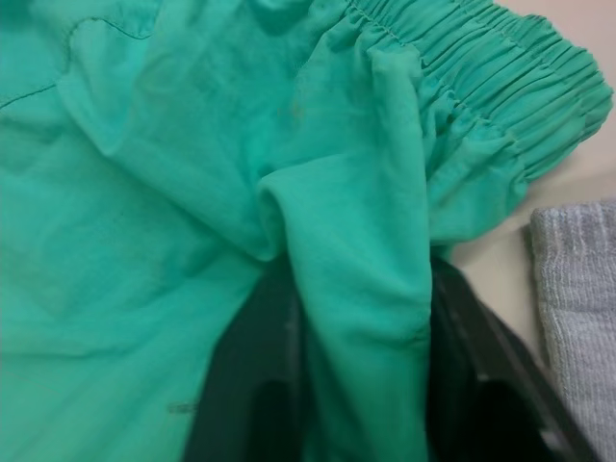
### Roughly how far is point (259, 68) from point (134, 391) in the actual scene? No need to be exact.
0.08 m.

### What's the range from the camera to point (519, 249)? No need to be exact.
0.10 m.

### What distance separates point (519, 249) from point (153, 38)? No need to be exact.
0.10 m.

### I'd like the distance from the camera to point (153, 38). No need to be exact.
0.09 m.

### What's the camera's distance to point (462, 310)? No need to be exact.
0.06 m.

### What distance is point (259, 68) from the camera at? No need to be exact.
0.10 m.

